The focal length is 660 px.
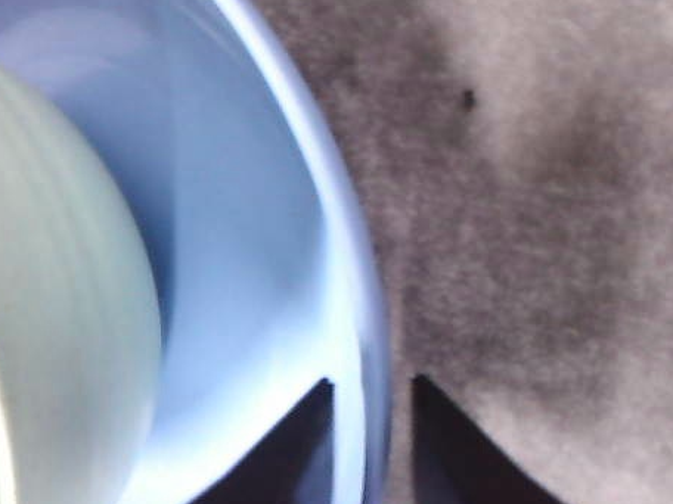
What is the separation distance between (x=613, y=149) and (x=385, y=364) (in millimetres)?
52

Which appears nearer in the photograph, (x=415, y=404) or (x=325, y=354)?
(x=415, y=404)

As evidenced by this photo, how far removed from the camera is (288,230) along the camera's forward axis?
0.430ft

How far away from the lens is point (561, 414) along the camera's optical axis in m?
0.117

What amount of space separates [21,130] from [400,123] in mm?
65

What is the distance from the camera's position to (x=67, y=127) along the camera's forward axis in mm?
131

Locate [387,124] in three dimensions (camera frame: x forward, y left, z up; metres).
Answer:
(0.123, -0.009, 0.024)

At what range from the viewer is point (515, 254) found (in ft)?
0.378

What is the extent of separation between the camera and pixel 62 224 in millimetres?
113

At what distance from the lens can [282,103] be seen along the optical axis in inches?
4.70

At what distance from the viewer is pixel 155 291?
140mm

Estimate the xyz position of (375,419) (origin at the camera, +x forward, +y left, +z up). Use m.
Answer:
(0.110, -0.006, -0.028)

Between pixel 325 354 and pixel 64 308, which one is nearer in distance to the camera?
pixel 64 308

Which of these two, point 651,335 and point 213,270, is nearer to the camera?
point 651,335

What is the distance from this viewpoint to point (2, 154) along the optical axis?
4.26 inches

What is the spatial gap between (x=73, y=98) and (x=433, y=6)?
0.283 feet

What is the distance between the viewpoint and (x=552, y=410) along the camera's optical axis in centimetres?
11.8

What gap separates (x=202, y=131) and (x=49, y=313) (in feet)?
0.163

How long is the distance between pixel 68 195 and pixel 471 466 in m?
0.080

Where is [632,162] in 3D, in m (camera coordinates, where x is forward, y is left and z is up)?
(0.102, -0.046, 0.014)

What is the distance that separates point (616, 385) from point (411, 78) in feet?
0.210
